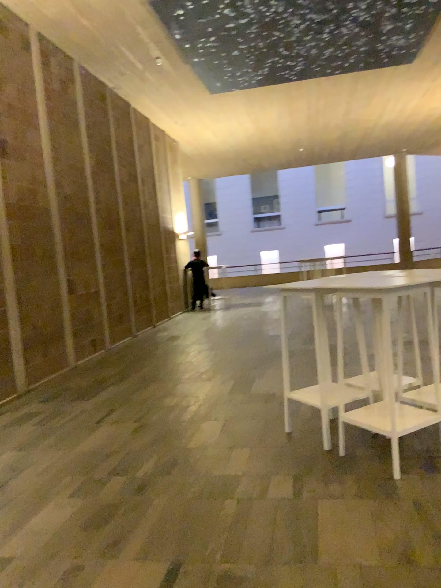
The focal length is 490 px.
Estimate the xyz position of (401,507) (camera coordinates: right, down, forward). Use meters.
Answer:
(0.98, 1.18, 2.62)

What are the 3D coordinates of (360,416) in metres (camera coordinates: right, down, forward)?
(0.96, 0.87, 3.31)

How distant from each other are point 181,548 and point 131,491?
748mm

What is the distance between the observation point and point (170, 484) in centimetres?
314

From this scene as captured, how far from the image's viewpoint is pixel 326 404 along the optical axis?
11.5ft

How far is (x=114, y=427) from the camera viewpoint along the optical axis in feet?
14.3

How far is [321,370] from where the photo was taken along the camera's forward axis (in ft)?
12.6

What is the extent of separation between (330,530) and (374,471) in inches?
29.8

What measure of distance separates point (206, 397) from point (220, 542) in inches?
99.3

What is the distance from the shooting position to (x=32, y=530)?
2.74 m

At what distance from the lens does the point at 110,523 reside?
2730mm

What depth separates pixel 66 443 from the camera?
4.06 metres

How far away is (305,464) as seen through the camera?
3.28 metres

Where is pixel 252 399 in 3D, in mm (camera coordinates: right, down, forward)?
(324, 1094, 4762)

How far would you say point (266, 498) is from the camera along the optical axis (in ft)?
9.38
